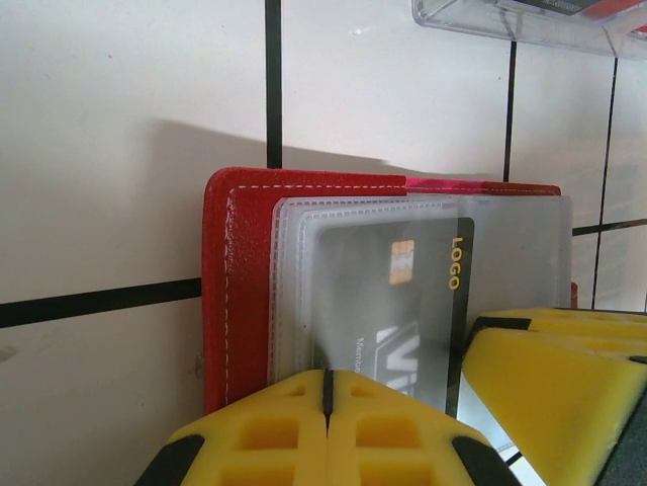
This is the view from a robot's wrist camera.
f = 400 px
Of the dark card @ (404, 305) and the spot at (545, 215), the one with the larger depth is the spot at (545, 215).
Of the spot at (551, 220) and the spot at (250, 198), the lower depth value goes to the spot at (250, 198).
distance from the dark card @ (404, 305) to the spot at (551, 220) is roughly 8.3cm
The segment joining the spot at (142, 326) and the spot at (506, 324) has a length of 10.1cm.
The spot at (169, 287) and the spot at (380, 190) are 5.2cm apart.
